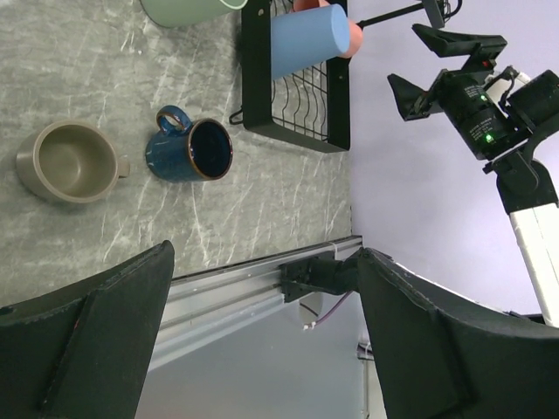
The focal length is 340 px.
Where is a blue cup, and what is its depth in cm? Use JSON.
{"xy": [309, 37], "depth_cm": 44.5}
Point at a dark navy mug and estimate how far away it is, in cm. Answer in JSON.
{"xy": [187, 152], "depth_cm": 33.2}
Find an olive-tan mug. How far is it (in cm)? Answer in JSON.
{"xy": [66, 163], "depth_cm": 30.4}
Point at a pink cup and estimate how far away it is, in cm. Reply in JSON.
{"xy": [355, 32], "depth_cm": 56.0}
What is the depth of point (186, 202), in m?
0.43
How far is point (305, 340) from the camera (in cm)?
66.5
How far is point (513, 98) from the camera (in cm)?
42.7
